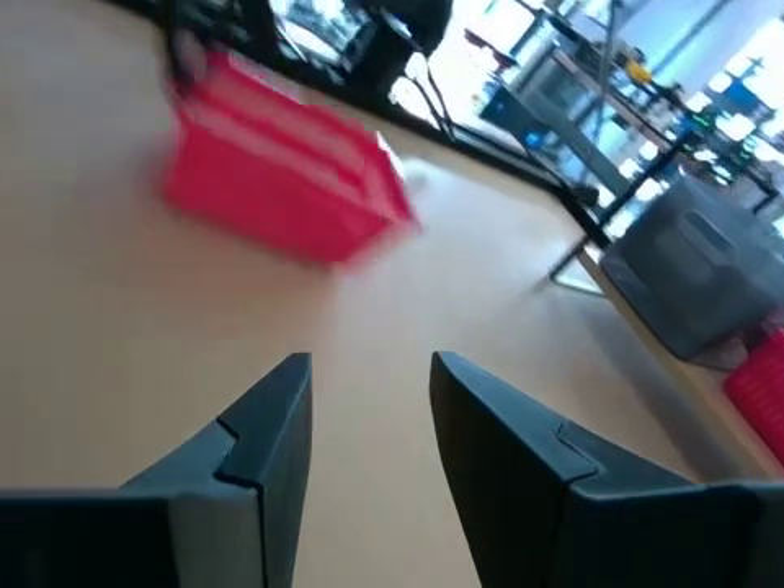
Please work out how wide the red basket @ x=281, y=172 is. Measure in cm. 13
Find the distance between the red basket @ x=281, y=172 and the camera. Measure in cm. 29
